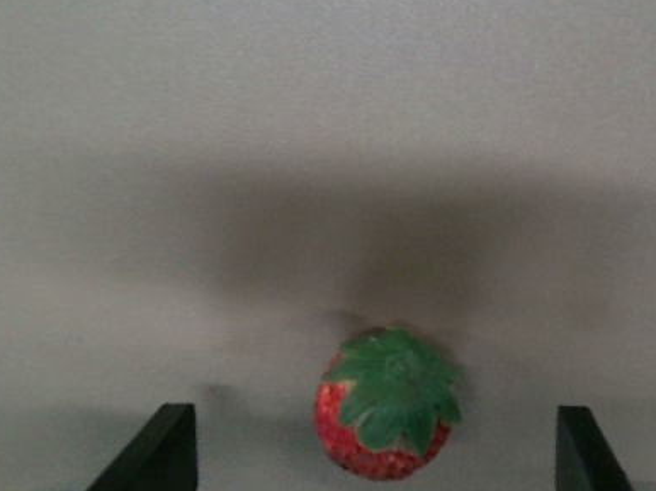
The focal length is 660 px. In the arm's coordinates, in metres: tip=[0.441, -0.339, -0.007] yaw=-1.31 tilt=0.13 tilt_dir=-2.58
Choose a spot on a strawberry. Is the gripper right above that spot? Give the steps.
Strawberry: at (388, 413)
Where the gripper would land: (377, 424)
Error right in the image ≈ 0.003 m
Error up in the image ≈ 0.017 m
Image right, in the arm's axes = (cos(yaw), sin(yaw)) = (cos(-1.31), sin(-1.31)) = (0.258, -0.966)
Image up, in the arm's axes = (-sin(yaw), cos(yaw)) = (0.966, 0.258)
Move = error right × image right + error up × image up = 0.003 × (0.258, -0.966) + 0.017 × (0.966, 0.258) = (0.017, 0.001) m
Target = tip + move = (0.441, -0.339) + (0.017, 0.001) = (0.458, -0.338) m
Length of the move = √(0.017² + 0.001²) = 0.017 m
Lined up (within 0.02 m)? 0.017 < 0.02, so yes
